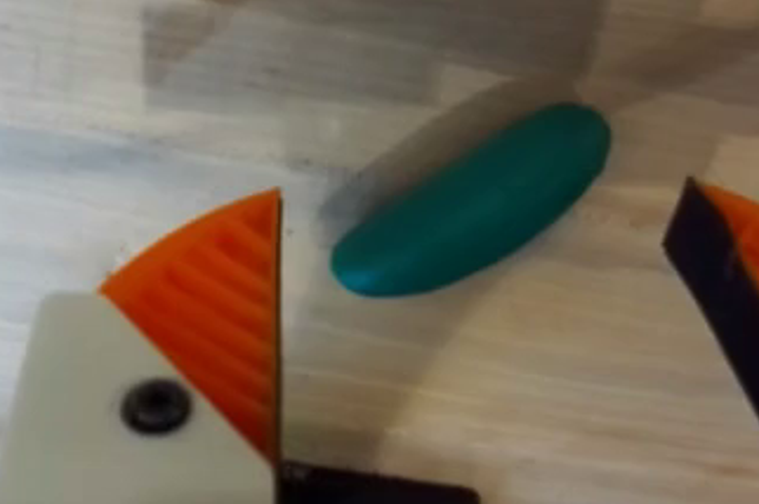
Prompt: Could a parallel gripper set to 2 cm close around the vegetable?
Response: Nope.

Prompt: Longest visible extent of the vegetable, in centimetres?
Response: 8.6

